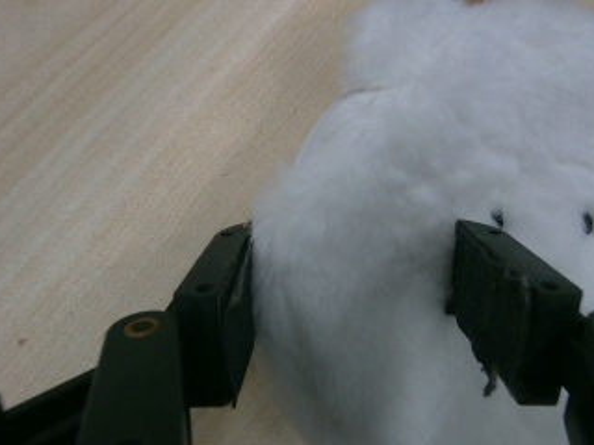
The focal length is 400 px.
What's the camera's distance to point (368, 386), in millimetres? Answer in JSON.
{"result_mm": 92}
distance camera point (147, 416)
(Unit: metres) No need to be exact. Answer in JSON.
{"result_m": 0.05}
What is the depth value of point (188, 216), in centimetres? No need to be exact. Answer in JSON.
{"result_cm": 11}
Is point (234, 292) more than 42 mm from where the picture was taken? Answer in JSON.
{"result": true}
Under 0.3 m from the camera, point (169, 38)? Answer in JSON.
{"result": true}
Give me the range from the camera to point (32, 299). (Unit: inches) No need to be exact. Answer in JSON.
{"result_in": 4}
